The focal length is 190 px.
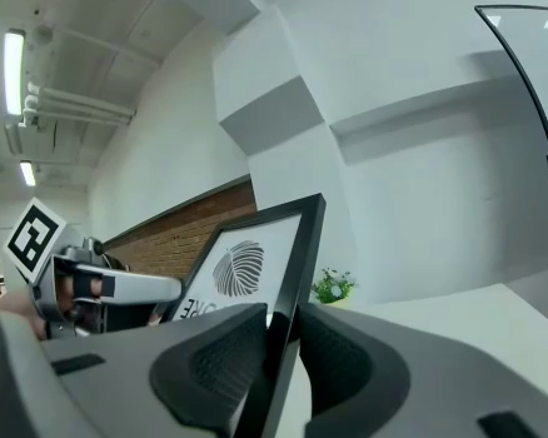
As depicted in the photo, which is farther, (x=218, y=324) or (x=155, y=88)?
(x=155, y=88)

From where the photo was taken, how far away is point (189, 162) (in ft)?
4.024

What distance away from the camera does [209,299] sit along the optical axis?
6.02 inches

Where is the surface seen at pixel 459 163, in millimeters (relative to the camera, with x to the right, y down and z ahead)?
(766, -227, 559)

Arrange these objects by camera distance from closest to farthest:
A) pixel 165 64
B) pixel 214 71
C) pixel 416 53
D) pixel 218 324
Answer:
1. pixel 218 324
2. pixel 416 53
3. pixel 214 71
4. pixel 165 64

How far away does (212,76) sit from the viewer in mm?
1094

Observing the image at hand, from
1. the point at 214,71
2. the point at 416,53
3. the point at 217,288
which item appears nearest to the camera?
the point at 217,288

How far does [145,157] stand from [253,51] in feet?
4.810

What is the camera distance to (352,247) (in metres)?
0.659

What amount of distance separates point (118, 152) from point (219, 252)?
2.846m

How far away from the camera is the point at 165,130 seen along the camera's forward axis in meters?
1.389

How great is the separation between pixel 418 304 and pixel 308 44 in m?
1.193

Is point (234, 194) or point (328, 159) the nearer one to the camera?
point (328, 159)

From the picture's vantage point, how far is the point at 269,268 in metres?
0.141

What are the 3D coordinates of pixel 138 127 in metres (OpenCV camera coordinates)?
(-1.480, -0.972, 1.697)

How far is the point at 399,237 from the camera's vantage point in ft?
2.354

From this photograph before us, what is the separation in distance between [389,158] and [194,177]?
1146 millimetres

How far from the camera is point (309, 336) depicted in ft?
0.317

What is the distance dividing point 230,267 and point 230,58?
985 millimetres

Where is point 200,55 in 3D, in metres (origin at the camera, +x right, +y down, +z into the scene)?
(-0.601, -1.275, 1.164)

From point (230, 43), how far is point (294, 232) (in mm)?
1068

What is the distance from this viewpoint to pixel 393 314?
510 mm

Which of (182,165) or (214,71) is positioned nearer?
(214,71)
